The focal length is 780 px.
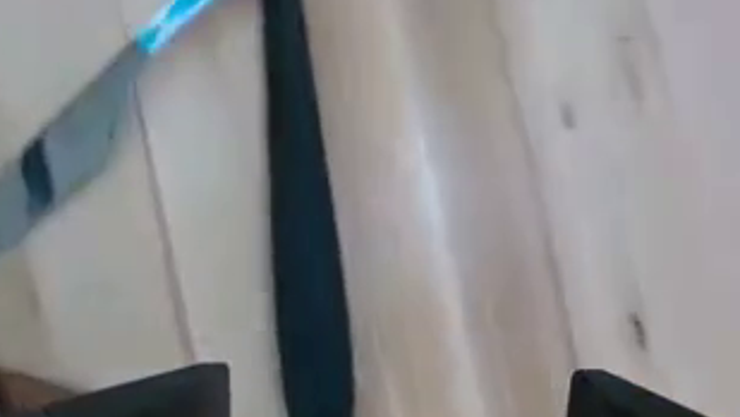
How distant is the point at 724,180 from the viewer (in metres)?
0.28

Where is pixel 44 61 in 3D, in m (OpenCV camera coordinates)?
(-0.103, -0.046, 0.243)

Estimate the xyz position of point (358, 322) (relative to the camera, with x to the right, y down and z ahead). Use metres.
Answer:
(-0.004, 0.037, 0.249)

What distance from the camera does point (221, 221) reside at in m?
0.25

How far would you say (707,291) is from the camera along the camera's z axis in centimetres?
27.0

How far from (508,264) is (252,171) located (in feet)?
0.29

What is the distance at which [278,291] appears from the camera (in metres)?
0.24

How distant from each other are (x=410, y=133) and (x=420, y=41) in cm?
3.1

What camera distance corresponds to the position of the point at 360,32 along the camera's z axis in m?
0.26

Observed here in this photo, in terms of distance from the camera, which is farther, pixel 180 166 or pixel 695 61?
pixel 695 61

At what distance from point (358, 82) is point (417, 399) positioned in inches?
4.12

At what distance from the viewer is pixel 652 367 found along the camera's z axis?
0.865 ft

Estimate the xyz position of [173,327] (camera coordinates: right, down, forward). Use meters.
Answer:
(-0.062, 0.037, 0.240)

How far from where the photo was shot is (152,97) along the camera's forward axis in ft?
0.81

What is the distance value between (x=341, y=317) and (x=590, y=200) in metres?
0.09

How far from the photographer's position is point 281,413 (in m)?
0.24

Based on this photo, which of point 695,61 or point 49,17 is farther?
point 695,61

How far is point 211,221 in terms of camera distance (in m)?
0.25

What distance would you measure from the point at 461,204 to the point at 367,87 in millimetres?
49
